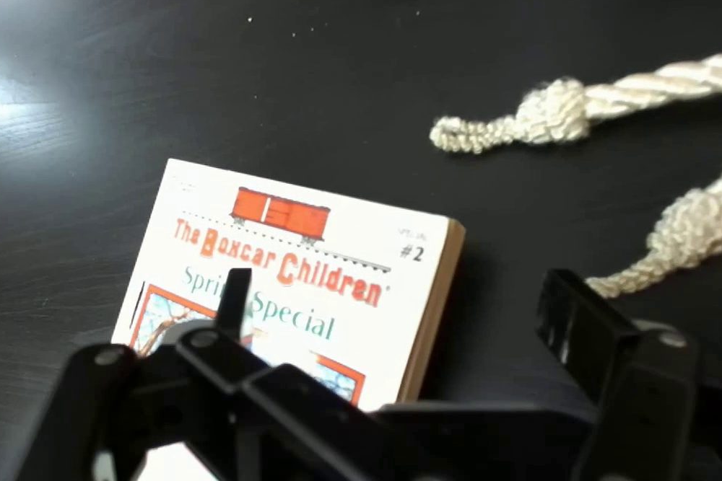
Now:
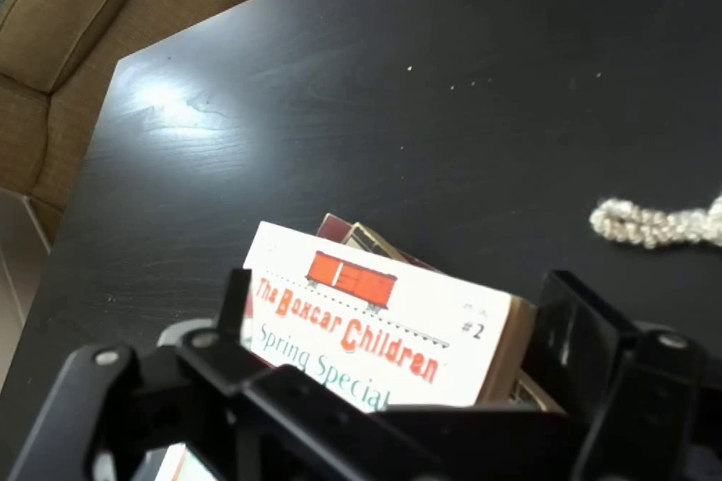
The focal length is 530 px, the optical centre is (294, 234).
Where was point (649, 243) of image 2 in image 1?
[477, 149]
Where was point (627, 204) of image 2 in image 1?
[456, 119]
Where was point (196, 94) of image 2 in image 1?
[16, 66]
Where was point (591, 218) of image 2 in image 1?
[431, 135]
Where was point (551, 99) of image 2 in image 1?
[381, 36]
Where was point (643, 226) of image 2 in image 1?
[471, 136]
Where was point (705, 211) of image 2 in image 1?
[513, 116]
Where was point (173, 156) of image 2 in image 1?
[2, 137]
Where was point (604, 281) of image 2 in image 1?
[447, 187]
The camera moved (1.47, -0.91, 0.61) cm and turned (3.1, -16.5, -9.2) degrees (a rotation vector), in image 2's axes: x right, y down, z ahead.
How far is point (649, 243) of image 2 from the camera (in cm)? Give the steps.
In image 1: (477, 149)
Lens distortion: small
Without the rotation = (477, 149) rotated by (-3.1, 16.5, 9.2) degrees = (682, 215)
Disparity in x = 682 − 649 = 33 px
Pixels from centre = 682 − 294 = 388 px
Depth = (focal length × move right − pixels from centre × move ahead) / disparity = (530 × 1.47 − 388 × 0.61) / 33 = (779.1 − 236.68) / 33 = 542.42 / 33 = 16.4 cm
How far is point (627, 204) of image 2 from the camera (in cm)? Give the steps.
In image 1: (456, 119)
Lens distortion: small
Without the rotation = (456, 119) rotated by (-3.1, 16.5, 9.2) degrees = (659, 178)
Disparity in x = 659 − 627 = 32 px
Pixels from centre = 659 − 294 = 365 px
Depth = (focal length × move right − pixels from centre × move ahead) / disparity = (530 × 1.47 − 365 × 0.61) / 32 = (779.1 − 222.65) / 32 = 556.45 / 32 = 17.4 cm
